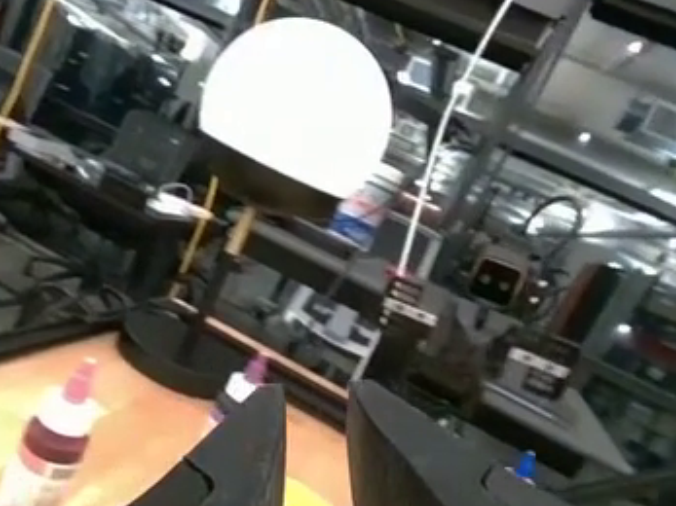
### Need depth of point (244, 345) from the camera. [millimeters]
about 831 mm

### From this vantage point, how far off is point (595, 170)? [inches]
about 127.9 in

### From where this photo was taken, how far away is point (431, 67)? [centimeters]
about 259.4 cm

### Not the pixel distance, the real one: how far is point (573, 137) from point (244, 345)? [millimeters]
about 2792 mm

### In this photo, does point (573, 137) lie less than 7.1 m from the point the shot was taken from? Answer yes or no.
yes

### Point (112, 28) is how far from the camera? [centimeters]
about 352.8 cm

